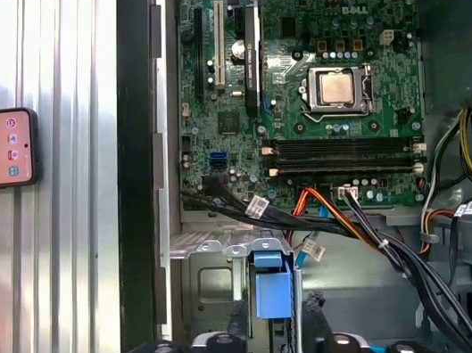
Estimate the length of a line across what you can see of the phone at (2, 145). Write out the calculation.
True span: about 7.8 cm
Edges: (1, 110), (4, 186)
Span in the image = sqrt((4 - 1)^2 + (186 - 110)^2) = 76 px
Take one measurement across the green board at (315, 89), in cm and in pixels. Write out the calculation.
True span: about 24.4 cm
Edges: (180, 91), (418, 89)
Span in the image = sqrt((418 - 180)^2 + (91 - 89)^2) = 238 px
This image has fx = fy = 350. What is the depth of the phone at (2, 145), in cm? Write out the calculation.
Depth = focal length * true span / span in the image = 350 * 7.8 / 76 = 35.9 cm
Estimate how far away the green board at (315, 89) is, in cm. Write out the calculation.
Depth = focal length * true span / span in the image = 350 * 24.4 / 238 = 35.9 cm
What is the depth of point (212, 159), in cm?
34.8
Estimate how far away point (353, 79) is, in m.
0.36
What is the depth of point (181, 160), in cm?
35.0
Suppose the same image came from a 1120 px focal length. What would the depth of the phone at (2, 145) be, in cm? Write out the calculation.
Depth = focal length * true span / span in the image = 1120 * 7.8 / 76 = 114.9 cm
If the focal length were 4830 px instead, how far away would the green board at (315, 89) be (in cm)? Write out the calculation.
Depth = focal length * true span / span in the image = 4830 * 24.4 / 238 = 495.2 cm
